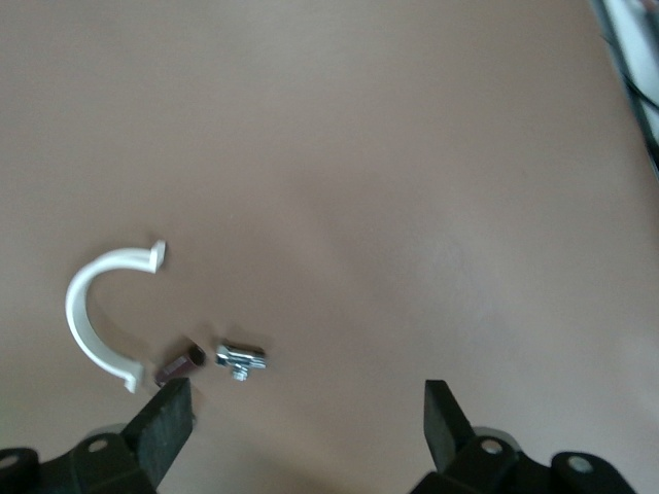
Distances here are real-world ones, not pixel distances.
The Euclidean distance from the spot at pixel (605, 207) to the spot at pixel (498, 262) measures 12.9 cm.
The camera's distance to the spot at pixel (498, 262) comes out to 46.1 cm.
The spot at pixel (3, 161) appears at a camera distance of 41.8 cm.
